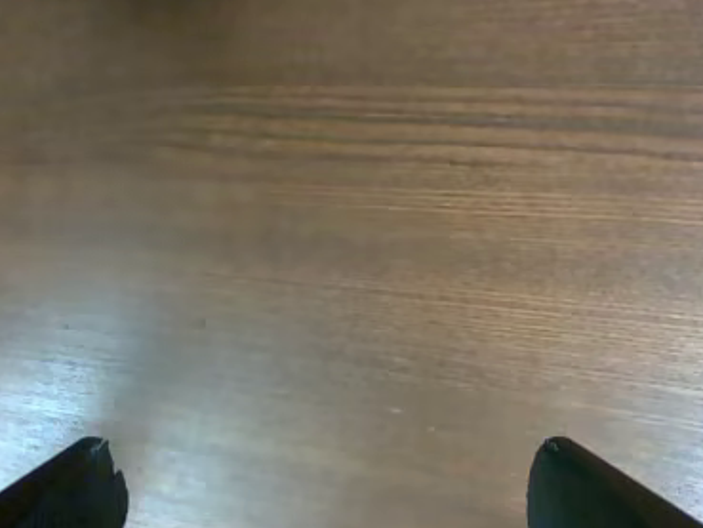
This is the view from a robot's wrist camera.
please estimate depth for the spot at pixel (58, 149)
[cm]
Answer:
38.0 centimetres.
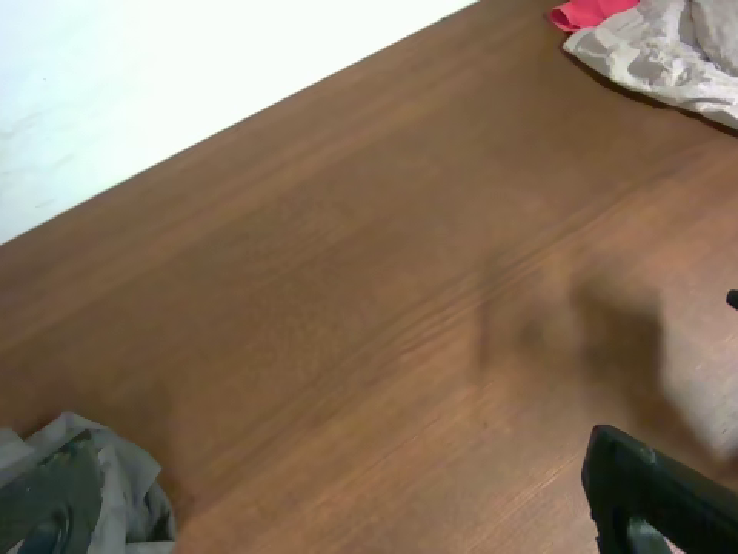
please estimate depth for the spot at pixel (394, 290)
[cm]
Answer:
56.7 centimetres.
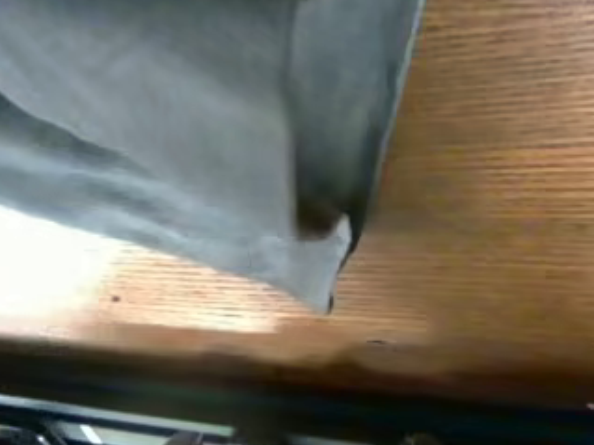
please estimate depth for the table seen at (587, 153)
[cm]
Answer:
12.1 centimetres.
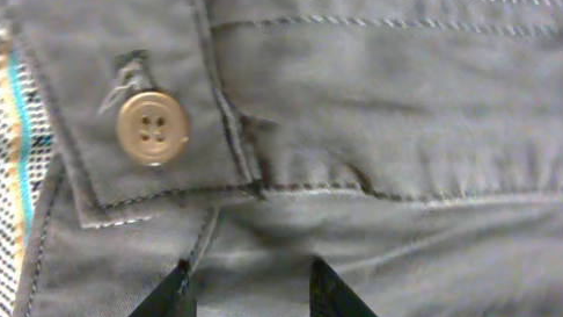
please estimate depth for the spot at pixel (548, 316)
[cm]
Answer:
12.9 centimetres.
